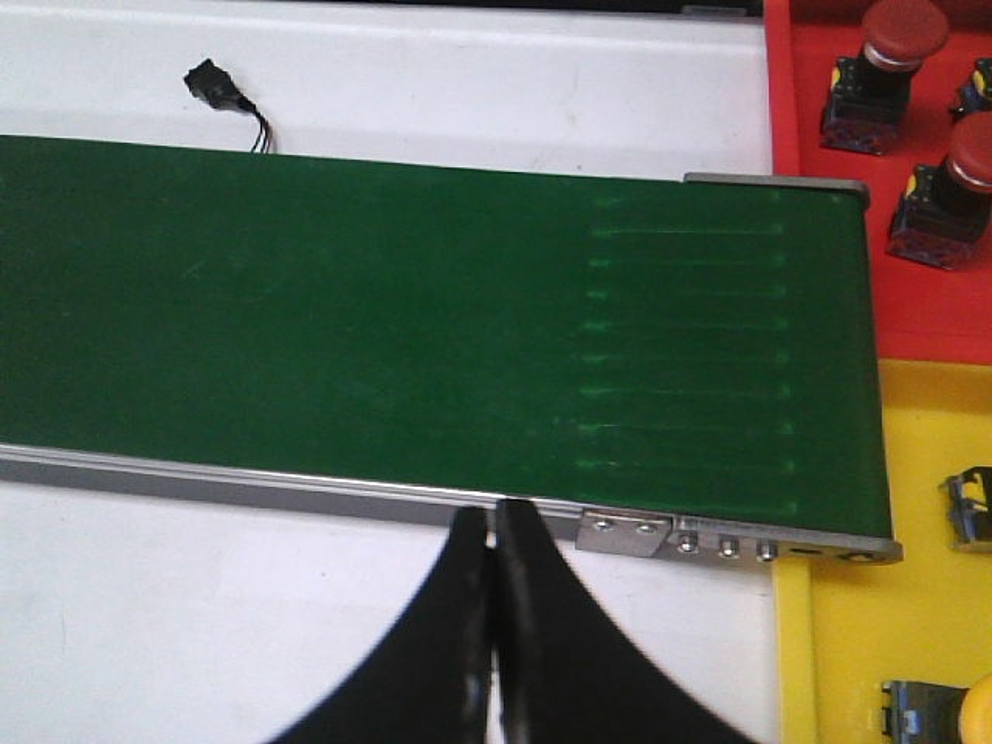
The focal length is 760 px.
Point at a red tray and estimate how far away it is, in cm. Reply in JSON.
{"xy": [932, 310], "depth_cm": 37.9}
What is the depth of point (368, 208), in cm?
34.2
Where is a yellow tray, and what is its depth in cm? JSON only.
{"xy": [859, 626], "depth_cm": 32.2}
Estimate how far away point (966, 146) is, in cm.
33.0
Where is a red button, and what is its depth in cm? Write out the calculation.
Pixel: (904, 30)
Endpoints: (864, 31), (947, 31)
Size in pixels = 947 - 864 = 83 px
Real size ~ 3.7 cm
Depth = focal length * real size / size in pixels = 760 * 3.7 / 83 = 33.9 cm
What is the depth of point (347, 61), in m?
0.472
